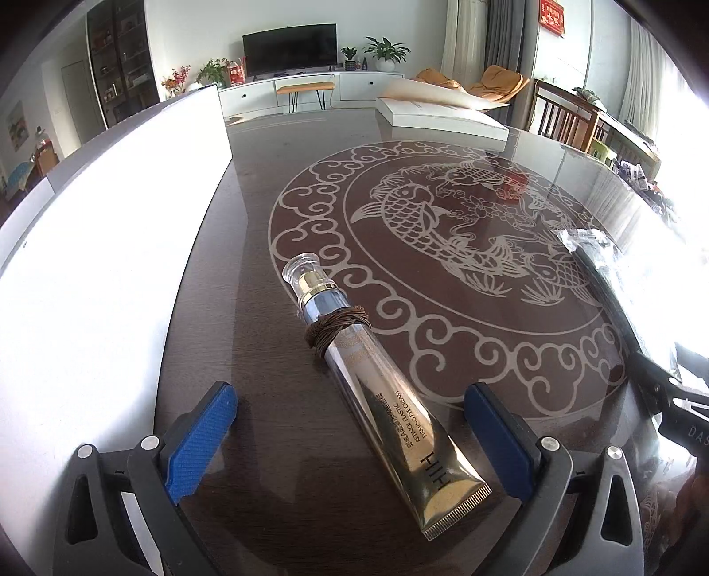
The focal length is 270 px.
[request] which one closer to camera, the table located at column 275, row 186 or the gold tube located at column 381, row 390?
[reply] gold tube
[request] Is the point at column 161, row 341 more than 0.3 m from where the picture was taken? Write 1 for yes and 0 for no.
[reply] 0
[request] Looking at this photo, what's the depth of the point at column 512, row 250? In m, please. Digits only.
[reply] 0.171
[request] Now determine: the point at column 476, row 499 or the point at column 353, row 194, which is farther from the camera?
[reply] point at column 353, row 194
